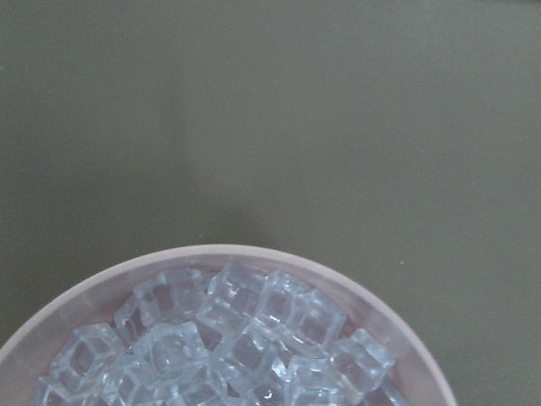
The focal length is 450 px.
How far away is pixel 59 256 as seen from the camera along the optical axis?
0.849 feet

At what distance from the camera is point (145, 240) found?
0.860 ft

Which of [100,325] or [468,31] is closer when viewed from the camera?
[100,325]

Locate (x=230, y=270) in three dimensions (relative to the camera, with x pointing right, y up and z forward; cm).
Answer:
(-1.8, -3.1, 20.6)

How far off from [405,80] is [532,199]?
0.110m

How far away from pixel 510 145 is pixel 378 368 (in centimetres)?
16.9

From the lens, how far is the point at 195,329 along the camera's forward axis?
0.205 metres

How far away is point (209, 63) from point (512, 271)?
0.226m

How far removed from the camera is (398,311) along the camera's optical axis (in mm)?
270

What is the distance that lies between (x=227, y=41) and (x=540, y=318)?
0.258 m

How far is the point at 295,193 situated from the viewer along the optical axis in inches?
10.56

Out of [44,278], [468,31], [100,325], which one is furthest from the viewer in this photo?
[468,31]

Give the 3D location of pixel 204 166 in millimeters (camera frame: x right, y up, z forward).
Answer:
(-39, 21, 265)

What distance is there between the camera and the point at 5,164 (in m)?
0.258

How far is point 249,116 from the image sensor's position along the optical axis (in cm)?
26.8

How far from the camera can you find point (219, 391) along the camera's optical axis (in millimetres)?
205

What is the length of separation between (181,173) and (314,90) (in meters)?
0.095

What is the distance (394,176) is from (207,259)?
0.436ft

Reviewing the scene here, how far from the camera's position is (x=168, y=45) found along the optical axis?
0.873 feet

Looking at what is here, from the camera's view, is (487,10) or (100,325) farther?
(487,10)

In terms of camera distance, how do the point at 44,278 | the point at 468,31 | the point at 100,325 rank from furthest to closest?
the point at 468,31 > the point at 44,278 > the point at 100,325

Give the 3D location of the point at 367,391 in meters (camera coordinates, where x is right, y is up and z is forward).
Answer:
(0.044, -0.085, 0.203)
